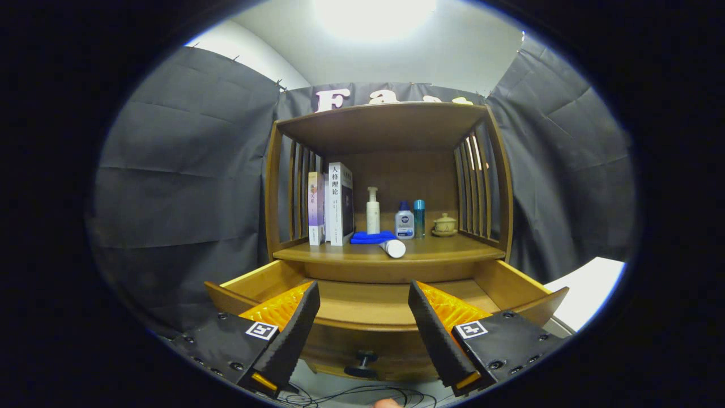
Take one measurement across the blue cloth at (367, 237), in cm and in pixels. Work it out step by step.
Real size ≈ 13.2 cm
Edge pixels: (351, 238), (395, 236)
Size in the image = √((395 − 351)² + (238 − 236)²) = 44 px
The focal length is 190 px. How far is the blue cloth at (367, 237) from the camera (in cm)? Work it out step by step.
Depth = focal length × real size ÷ size in the image = 190 × 13.2 ÷ 44 = 57.0 cm
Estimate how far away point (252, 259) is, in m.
0.804
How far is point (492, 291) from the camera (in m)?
0.306
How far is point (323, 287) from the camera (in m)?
0.439
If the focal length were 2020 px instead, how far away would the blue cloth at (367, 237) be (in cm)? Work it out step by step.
Depth = focal length × real size ÷ size in the image = 2020 × 13.2 ÷ 44 = 606.0 cm
